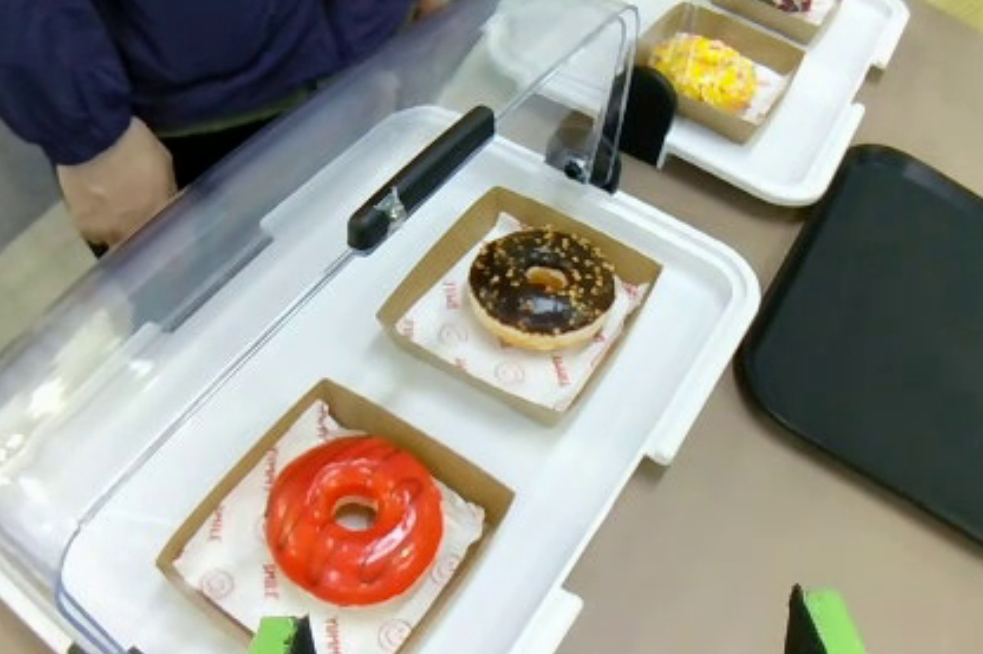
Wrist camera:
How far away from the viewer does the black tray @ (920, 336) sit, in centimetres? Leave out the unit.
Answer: 58.5
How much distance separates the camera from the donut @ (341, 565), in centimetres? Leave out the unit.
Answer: 40.5
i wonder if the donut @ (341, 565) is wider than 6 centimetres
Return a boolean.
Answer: true
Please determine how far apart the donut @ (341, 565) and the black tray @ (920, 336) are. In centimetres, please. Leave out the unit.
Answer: 45.0
